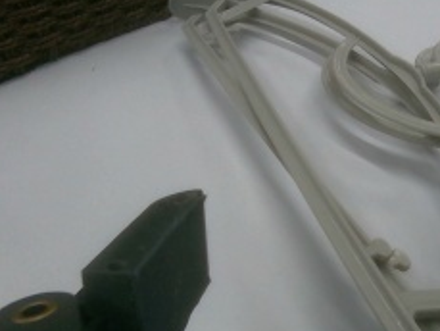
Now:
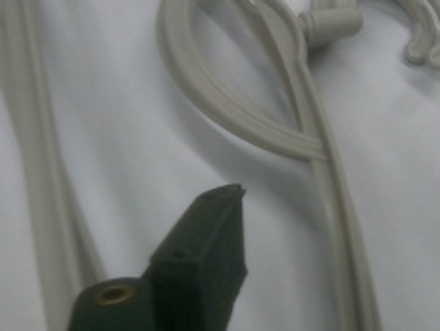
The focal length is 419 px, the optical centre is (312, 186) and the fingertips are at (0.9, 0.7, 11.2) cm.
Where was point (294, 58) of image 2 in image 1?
[419, 87]
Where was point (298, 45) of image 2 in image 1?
[420, 80]
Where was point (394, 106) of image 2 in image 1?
out of view
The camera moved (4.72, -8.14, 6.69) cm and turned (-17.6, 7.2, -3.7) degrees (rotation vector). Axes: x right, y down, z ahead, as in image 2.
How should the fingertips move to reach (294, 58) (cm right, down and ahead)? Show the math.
In image 1: (419, 87)
Lens distortion: small
Without the rotation = (419, 87) rotated by (17.6, -7.2, 3.7) degrees = (385, -53)
Shift in y = -53 - 58 = -111 px
Pixels from centre = -53 - 186 = -239 px
Depth = (focal length * move down - pixels from centre * move ahead) / shift = (419 * (-8.14) - (-239) * 6.69) / (-111) = (-3410.66 - (-1598.91)) / (-111) = -1811.75 / (-111) = 16.3 cm
Right of the camera = (x - centre x) * depth / focal length = (294 - 312) * 16.3 / 419 = -0.7 cm
Down from the camera = (y - centre y) * depth / focal length = (58 - 186) * 16.3 / 419 = -5.0 cm
Offset = (right, down, depth) - fingertips = (-0.7, -5.0, 16.3) - (0.9, 0.7, 11.2) = (-1.6, -5.7, 5.1) cm
Between the fingers? no
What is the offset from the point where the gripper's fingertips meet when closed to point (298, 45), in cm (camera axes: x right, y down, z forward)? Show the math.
In image 1: (420, 80)
Lens distortion: small
Without the rotation = (420, 80) rotated by (17.6, -7.2, 3.7) degrees = (387, -62)
Shift in y = -62 - 45 = -107 px
Pixels from centre = -62 - 186 = -248 px
Depth = (focal length * move down - pixels from centre * move ahead) / shift = (419 * (-8.14) - (-248) * 6.69) / (-107) = (-3410.66 - (-1659.12)) / (-107) = -1751.54 / (-107) = 16.4 cm
Right of the camera = (x - centre x) * depth / focal length = (298 - 312) * 16.4 / 419 = -0.5 cm
Down from the camera = (y - centre y) * depth / focal length = (45 - 186) * 16.4 / 419 = -5.5 cm
Offset = (right, down, depth) - fingertips = (-0.5, -5.5, 16.4) - (0.9, 0.7, 11.2) = (-1.4, -6.2, 5.2) cm
Between the fingers? no
